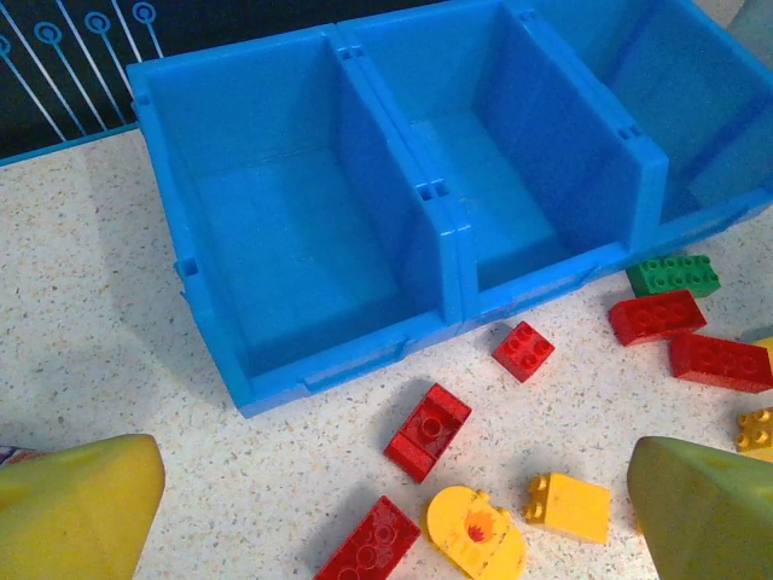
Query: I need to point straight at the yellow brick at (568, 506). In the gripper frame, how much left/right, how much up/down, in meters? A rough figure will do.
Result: right by 0.11, down by 0.18
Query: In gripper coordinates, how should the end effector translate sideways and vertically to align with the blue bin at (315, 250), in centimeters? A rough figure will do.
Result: left by 7, down by 8
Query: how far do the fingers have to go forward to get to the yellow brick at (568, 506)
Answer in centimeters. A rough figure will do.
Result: 13
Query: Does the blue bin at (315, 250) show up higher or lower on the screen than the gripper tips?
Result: higher
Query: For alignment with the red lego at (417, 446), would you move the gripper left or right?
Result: right
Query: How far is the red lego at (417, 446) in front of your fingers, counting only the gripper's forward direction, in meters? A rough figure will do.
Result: 0.16
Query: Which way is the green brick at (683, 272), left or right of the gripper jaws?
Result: right
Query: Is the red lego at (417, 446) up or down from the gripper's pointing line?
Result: down
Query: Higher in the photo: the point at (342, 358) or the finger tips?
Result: the point at (342, 358)
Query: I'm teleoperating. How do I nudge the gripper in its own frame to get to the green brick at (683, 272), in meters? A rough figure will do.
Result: right by 0.24, down by 0.09, forward by 0.29
